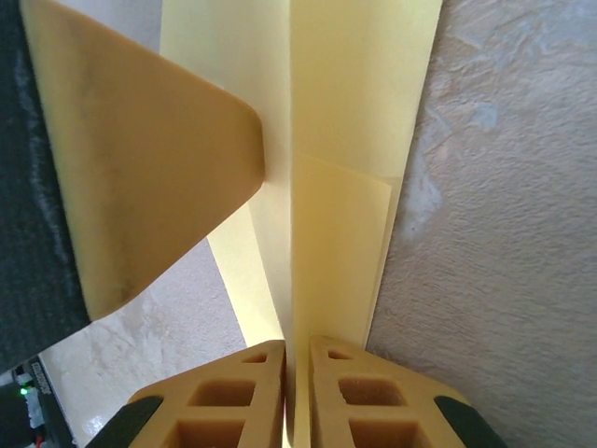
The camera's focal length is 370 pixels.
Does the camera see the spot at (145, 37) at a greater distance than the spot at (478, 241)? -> Yes.
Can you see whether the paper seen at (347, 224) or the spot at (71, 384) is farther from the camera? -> spot at (71, 384)
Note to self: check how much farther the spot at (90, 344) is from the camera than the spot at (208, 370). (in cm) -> 16.8
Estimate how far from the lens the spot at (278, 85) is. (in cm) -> 8.8
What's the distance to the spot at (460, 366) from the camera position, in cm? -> 7.0
